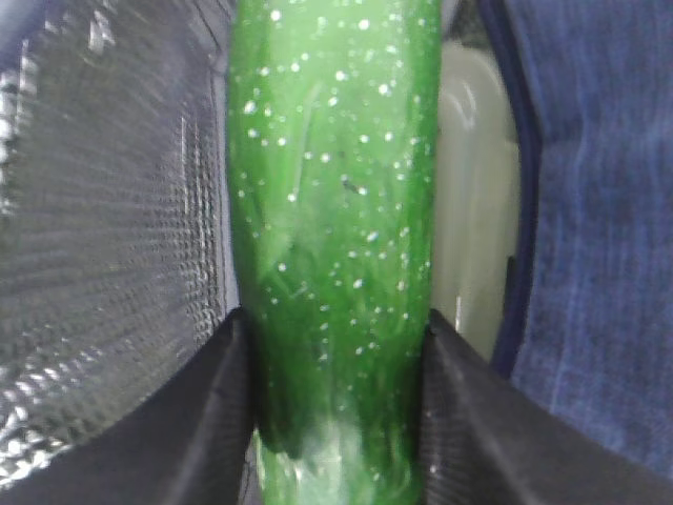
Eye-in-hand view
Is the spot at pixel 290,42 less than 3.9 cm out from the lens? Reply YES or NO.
NO.
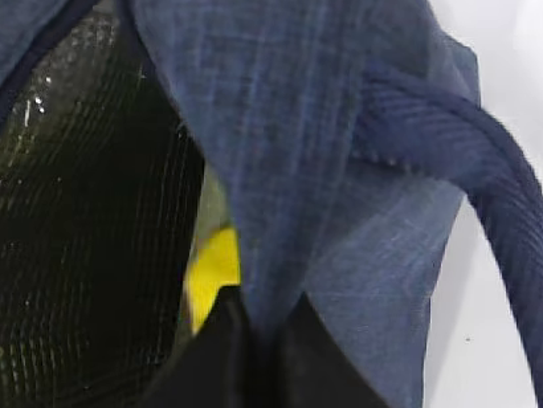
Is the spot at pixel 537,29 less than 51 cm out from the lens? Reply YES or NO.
YES.
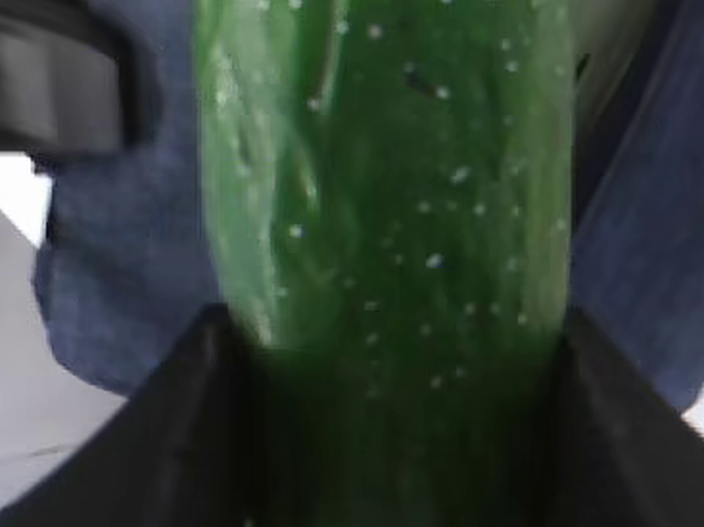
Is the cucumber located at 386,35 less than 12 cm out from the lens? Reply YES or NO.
YES.
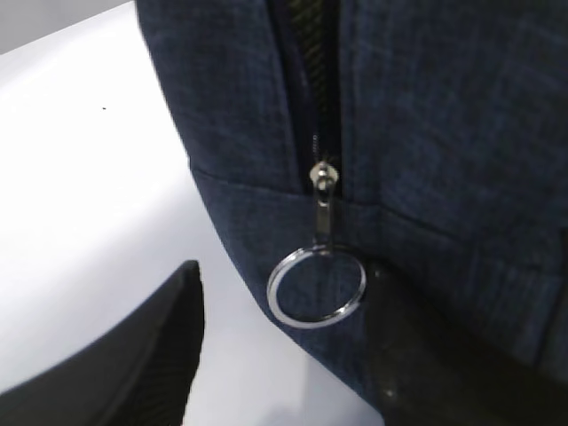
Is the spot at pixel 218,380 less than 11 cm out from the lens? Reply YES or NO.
NO.
